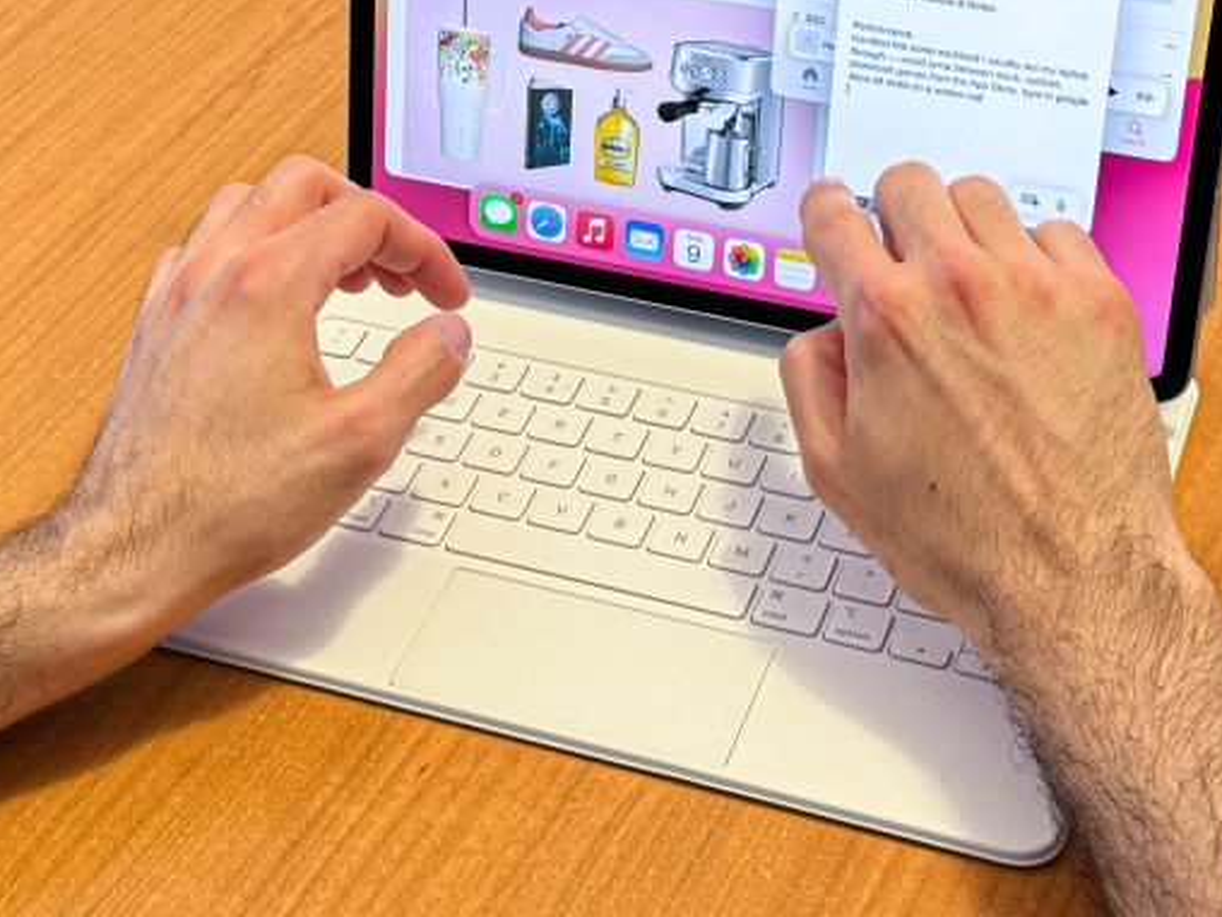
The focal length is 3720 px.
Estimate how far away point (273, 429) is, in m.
1.08
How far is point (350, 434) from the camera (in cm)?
108.1
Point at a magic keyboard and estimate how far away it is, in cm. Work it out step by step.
Position in the image: (633, 501)
Edges: (325, 362), (992, 677)
Size in the image = √((992 - 325)² + (677 - 362)²) = 738 px
Physical size ≈ 22.2 cm
Distance = focal length · physical size / size in the image = 3720 · 22.2 / 738 = 111.9 cm
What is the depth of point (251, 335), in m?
1.09
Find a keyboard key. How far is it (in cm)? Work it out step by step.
Position in the image: (602, 564)
Edges: (451, 530), (749, 600)
Size in the image = √((749 - 451)² + (600 - 530)²) = 306 px
Physical size ≈ 9.1 cm
Distance = focal length · physical size / size in the image = 3720 · 9.1 / 306 = 110.6 cm
